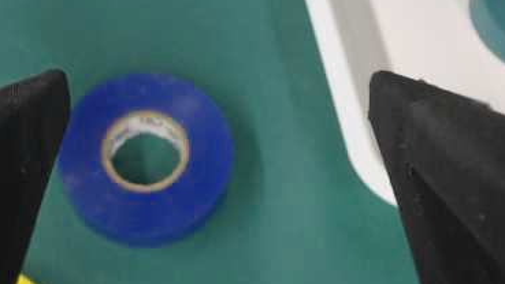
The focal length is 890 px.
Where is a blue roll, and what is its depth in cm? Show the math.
Position in the image: (136, 215)
Edges: (120, 242), (172, 77)
Size in pixels = sqrt((172 - 120)^2 + (242 - 77)^2) = 173 px
Real size: about 7.6 cm
Distance from the camera = focal length * real size / size in pixels = 890 * 7.6 / 173 = 39.1 cm
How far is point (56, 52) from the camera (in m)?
0.42
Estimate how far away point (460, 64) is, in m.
0.42
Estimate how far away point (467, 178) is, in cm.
10.8
